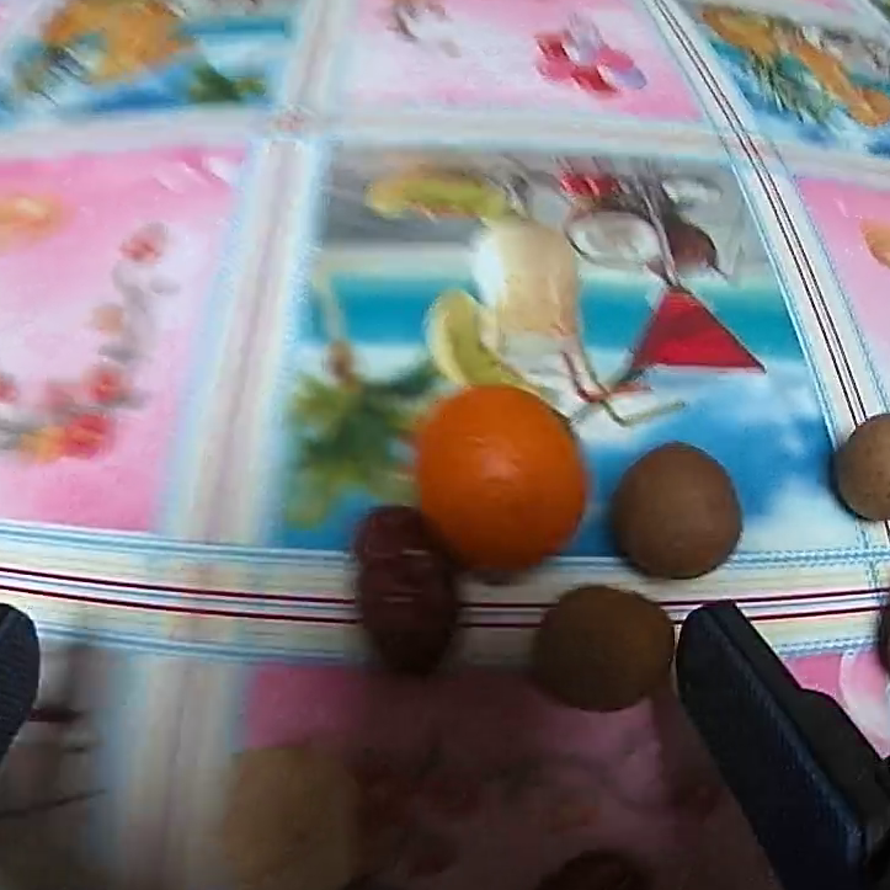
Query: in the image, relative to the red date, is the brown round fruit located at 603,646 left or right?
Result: right
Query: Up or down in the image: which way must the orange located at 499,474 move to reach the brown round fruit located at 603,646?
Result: down
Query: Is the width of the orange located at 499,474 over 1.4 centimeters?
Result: Yes.
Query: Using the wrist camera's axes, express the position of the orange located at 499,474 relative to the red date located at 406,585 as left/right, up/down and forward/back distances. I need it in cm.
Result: 1.4 to the right; 1.8 up; 0.4 back
